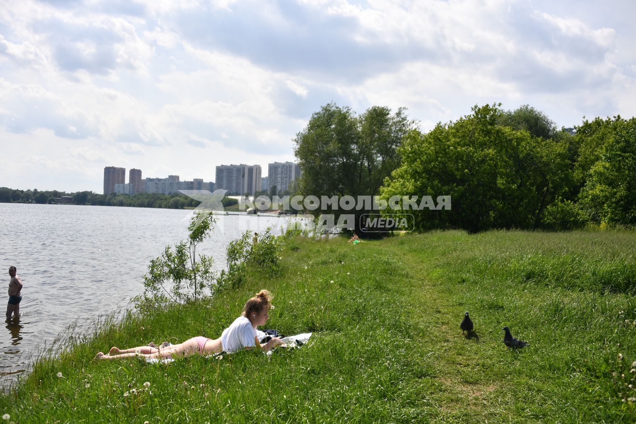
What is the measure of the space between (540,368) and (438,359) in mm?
1257

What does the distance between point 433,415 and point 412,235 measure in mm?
20958

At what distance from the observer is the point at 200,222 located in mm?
13200

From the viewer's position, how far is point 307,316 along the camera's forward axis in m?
7.45

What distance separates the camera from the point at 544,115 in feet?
158

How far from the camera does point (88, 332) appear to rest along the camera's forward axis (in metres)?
9.72

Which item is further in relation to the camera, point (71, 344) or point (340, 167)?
point (340, 167)

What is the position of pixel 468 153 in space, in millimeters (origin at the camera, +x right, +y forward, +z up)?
(10073, 26486, 3951)

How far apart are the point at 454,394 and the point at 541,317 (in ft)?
10.6

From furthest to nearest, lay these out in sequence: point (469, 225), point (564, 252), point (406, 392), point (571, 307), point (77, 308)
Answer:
1. point (469, 225)
2. point (77, 308)
3. point (564, 252)
4. point (571, 307)
5. point (406, 392)

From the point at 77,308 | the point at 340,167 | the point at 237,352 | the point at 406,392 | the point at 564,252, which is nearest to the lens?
the point at 406,392

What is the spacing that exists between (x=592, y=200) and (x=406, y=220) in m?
13.4

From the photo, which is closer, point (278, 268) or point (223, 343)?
point (223, 343)

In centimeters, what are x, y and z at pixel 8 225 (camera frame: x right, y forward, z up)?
(-4195, 5263, -181)

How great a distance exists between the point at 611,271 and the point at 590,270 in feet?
1.30

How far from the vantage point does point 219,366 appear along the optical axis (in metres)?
5.09

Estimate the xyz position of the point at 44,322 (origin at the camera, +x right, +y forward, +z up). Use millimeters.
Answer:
(-8416, 11962, -3396)

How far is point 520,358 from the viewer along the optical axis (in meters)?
5.39

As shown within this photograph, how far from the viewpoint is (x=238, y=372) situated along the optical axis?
16.4 ft

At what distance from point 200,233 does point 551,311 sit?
33.7ft

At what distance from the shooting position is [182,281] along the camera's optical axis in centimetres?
1469

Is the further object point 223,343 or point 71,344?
point 71,344

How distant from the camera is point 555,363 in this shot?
497 centimetres
